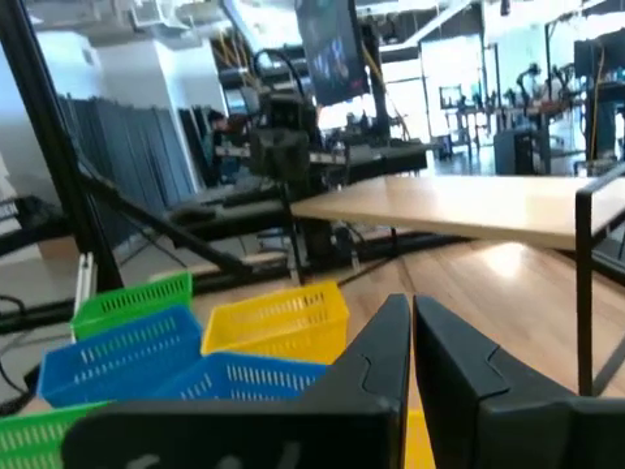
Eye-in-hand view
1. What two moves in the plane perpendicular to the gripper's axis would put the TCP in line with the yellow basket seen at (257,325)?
16cm left, then 23cm down
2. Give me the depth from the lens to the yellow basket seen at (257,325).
52cm
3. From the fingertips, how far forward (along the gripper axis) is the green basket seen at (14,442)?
17cm
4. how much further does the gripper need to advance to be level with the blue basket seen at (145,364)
26cm
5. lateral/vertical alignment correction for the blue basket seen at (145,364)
25cm left, then 22cm down
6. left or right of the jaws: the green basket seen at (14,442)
Left
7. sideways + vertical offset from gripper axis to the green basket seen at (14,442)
31cm left, then 23cm down
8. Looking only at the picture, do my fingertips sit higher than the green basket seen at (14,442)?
Yes
